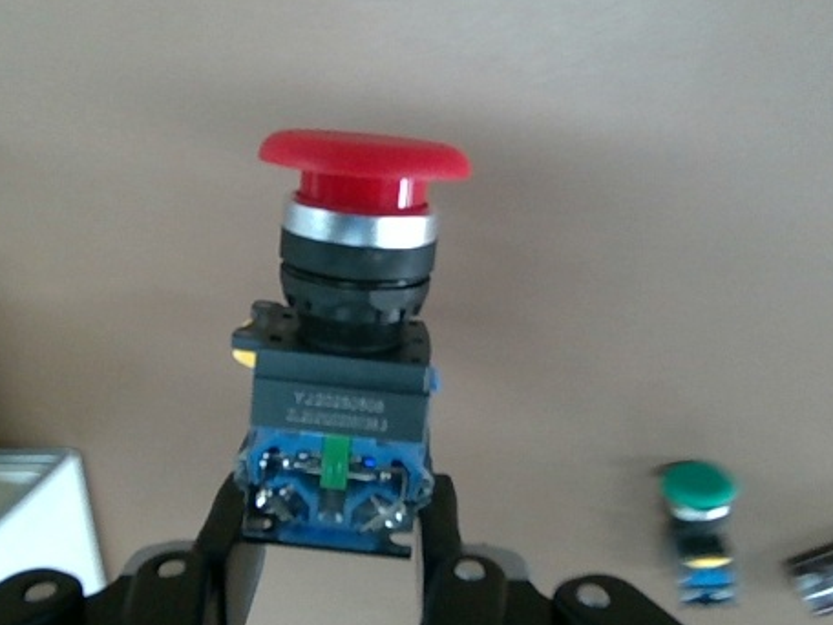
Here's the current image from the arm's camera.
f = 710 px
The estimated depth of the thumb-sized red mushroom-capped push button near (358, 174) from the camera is 127 mm.
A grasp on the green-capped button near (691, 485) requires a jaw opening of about 40 mm.
